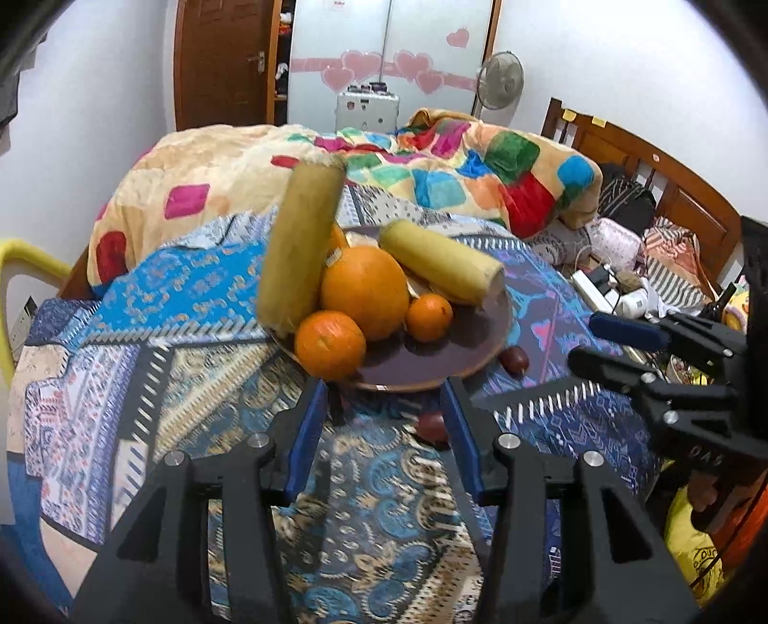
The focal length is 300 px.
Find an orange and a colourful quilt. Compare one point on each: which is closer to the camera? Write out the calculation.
Orange: pixel (329, 345), depth: about 14.4 cm
Colourful quilt: pixel (228, 172), depth: about 49.2 cm
Compare the depths: 14.4 < 49.2
Closer: orange
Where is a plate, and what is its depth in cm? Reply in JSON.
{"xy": [398, 365], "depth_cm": 18.8}
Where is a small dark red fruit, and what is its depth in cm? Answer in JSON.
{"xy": [430, 427], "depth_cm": 15.2}
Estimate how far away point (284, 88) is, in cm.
148.6
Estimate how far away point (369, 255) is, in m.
0.178
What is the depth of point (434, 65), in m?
1.531
